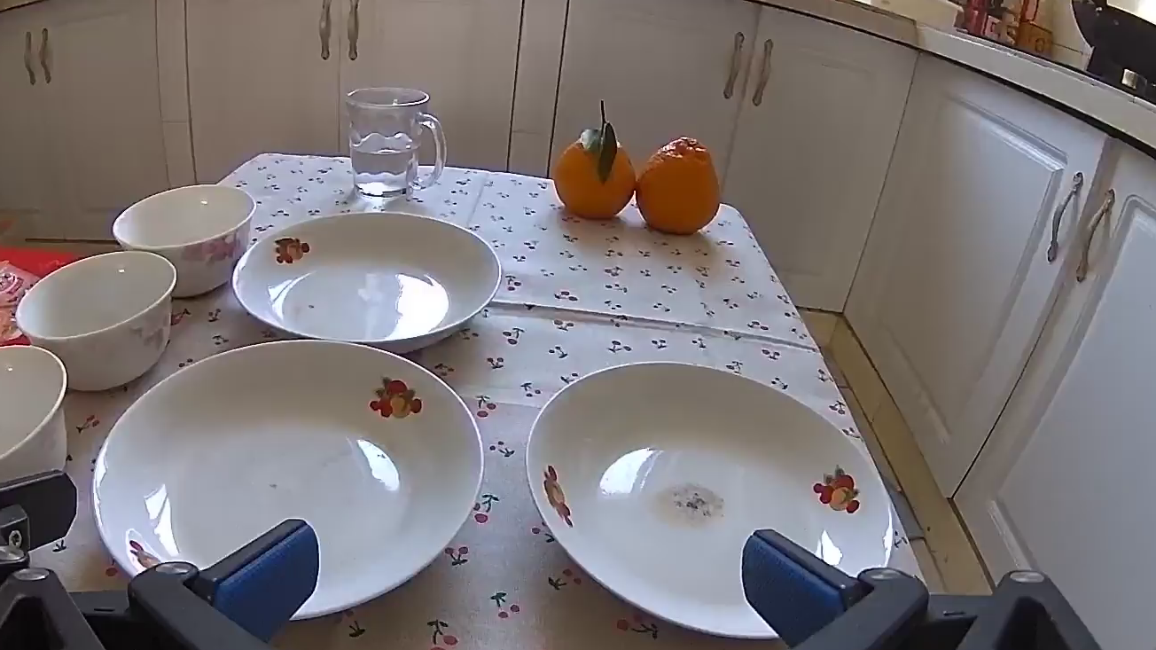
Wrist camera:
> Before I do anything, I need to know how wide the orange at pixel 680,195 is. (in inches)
3.1 inches
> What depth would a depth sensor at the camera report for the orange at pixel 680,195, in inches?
23.1 inches
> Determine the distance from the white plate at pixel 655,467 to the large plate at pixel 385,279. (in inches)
9.8 inches
